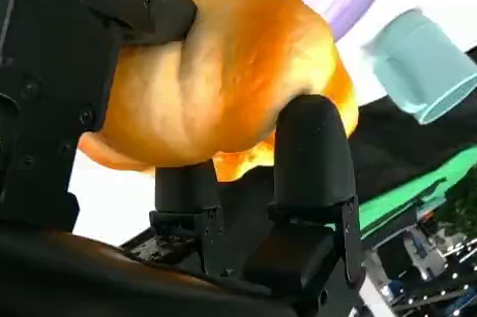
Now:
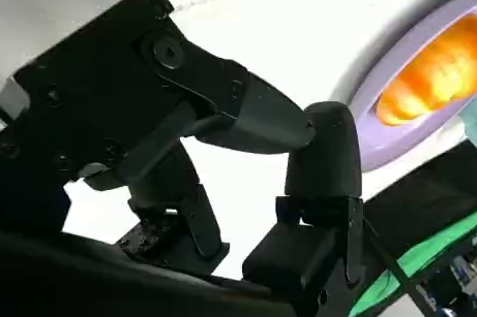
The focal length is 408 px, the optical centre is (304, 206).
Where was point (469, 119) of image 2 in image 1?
[380, 53]
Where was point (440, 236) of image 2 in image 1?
[374, 204]
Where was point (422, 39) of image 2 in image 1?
out of view
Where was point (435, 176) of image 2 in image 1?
[372, 138]
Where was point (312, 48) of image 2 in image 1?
out of view
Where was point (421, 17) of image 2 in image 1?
out of view
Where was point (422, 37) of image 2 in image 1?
out of view
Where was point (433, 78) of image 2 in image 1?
out of view
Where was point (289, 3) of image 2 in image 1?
out of view
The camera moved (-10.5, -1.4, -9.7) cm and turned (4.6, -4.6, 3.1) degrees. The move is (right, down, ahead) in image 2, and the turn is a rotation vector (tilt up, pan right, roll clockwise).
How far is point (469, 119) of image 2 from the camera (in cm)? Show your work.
Match in image 1: (380, 53)
Lens distortion: small
Corrected for the turn = (380, 53) rotated by (-4.6, 4.6, -3.1) degrees = (404, 82)
Disparity in x = 404 - 469 = -65 px
Pixels from centre = 404 - 304 = 100 px
Depth = (focal length × move right - pixels from centre × move ahead) / disparity = (408 × (-10.5) - 100 × (-9.7)) / (-65) = (-4284 - (-970)) / (-65) = -3314 / (-65) = 51.0 cm
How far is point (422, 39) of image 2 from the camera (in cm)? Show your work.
Match in image 1: out of view, so can't triangulate
Depth ≈ 25.7 cm
